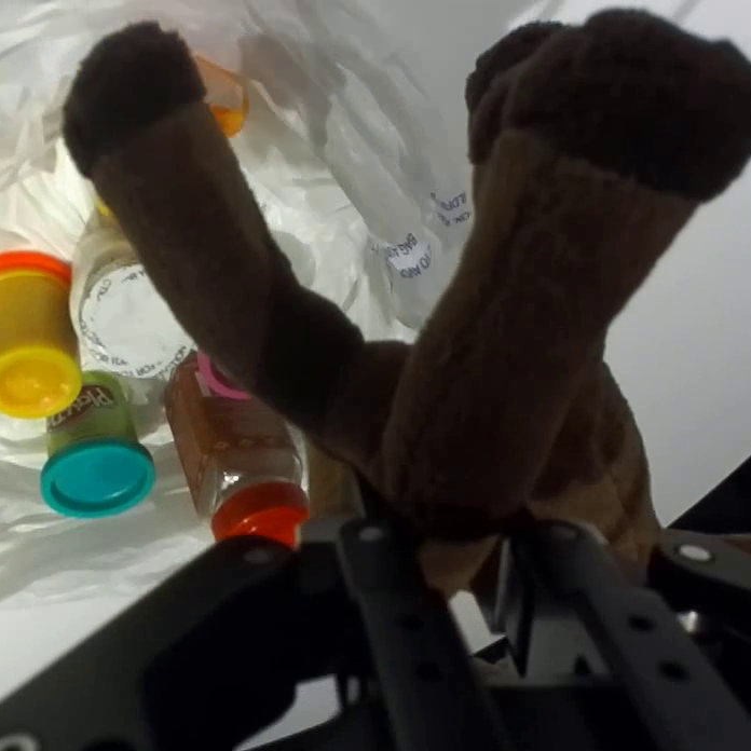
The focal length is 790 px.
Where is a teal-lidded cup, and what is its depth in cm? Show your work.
Pixel: (99, 467)
Edge pixels: (43, 467), (135, 429)
Size in pixels = sqrt((135 - 43)**2 + (467 - 429)**2) = 100 px
Physical size ~ 4.3 cm
Distance = focal length * physical size / size in pixels = 790 * 4.3 / 100 = 34.0 cm
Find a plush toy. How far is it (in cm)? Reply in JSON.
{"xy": [478, 422], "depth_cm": 12.5}
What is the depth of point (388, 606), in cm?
10.0
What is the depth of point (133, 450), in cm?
34.9
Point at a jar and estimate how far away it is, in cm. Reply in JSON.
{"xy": [234, 444], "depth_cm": 34.0}
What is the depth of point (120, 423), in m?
0.359
